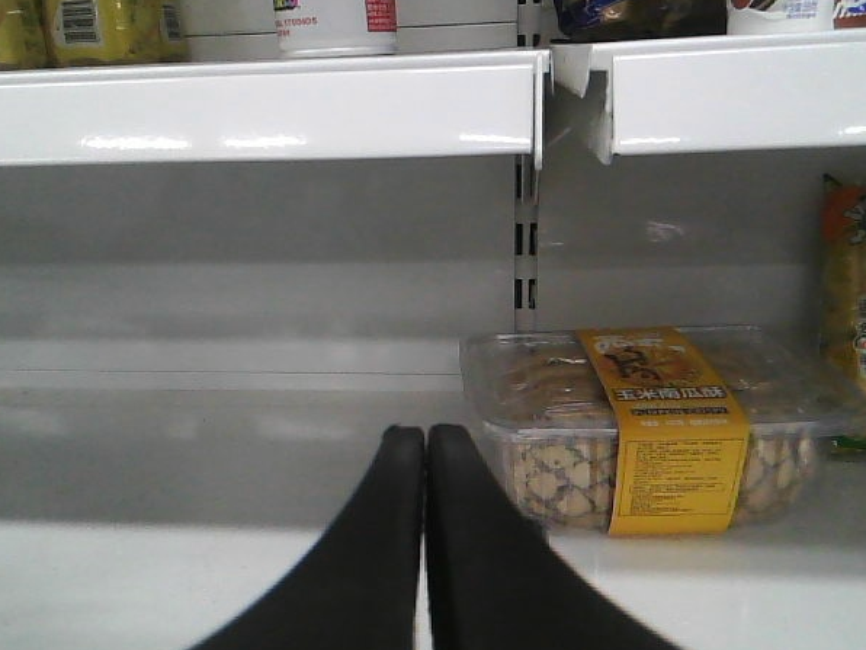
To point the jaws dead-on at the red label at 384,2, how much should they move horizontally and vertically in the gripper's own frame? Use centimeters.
The alignment correction needed for the red label at 384,2 in the gripper's own frame is 1.4 cm to the left and 7.8 cm up.
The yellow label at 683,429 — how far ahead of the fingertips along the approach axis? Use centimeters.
Something like 25.4 cm.
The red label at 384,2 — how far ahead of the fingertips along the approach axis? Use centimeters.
Something like 22.8 cm.
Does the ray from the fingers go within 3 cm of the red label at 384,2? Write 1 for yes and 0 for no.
0
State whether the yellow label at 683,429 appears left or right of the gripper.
Should be right.
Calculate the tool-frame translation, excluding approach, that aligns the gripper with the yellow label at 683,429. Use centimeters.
Shift 15.1 cm to the right and 14.7 cm down.
